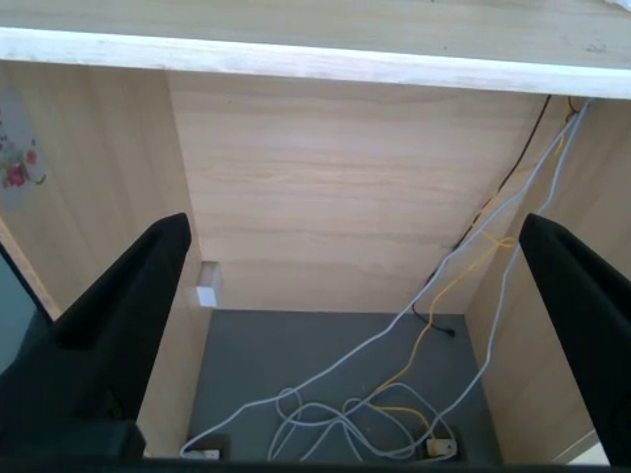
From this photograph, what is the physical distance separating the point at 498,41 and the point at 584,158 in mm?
635

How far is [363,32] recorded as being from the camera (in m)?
0.255

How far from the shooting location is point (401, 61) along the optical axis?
9.20 inches

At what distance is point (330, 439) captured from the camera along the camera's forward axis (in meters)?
1.022

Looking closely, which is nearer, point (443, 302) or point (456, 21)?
point (456, 21)

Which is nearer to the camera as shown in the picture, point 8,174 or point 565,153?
point 8,174

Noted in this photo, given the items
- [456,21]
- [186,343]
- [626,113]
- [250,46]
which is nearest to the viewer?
[250,46]

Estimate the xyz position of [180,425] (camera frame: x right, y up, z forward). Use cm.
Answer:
(-29.3, -41.6, 96.3)

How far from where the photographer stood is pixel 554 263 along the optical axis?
0.115 meters

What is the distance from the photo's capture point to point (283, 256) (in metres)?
1.067

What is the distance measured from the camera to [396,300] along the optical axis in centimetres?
119.9

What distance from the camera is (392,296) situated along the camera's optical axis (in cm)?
118.5

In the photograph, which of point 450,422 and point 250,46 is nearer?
point 250,46

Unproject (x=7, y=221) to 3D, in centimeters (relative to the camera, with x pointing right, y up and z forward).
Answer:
(-24.2, 1.2, 35.3)

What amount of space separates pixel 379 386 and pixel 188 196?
2.143 feet

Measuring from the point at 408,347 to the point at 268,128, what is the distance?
699 mm

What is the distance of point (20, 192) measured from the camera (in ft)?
1.208

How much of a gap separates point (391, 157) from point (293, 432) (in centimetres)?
67.3

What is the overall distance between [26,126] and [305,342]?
0.910 m

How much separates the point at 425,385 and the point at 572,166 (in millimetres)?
628

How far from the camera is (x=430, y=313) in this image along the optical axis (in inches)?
48.72

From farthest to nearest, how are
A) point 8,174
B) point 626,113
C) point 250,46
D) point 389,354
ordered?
point 389,354, point 626,113, point 8,174, point 250,46

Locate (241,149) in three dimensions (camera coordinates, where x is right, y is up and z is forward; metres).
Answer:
(-0.140, 0.165, 0.852)
